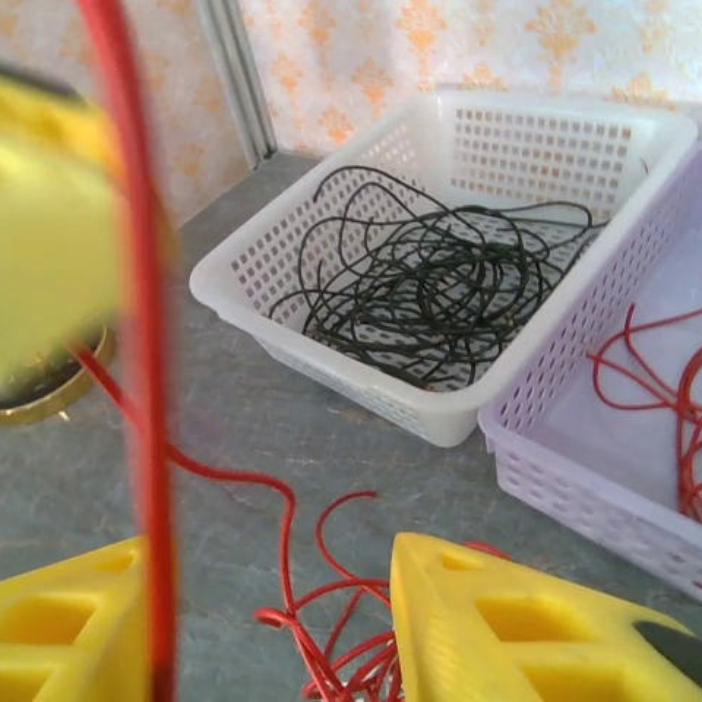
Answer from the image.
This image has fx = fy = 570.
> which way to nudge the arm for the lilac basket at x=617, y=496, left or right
Hmm, right.
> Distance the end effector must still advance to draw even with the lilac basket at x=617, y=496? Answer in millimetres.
About 148 millimetres.
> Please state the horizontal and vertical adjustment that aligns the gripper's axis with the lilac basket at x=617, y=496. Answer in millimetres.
It's 162 millimetres right and 114 millimetres down in the gripper's frame.
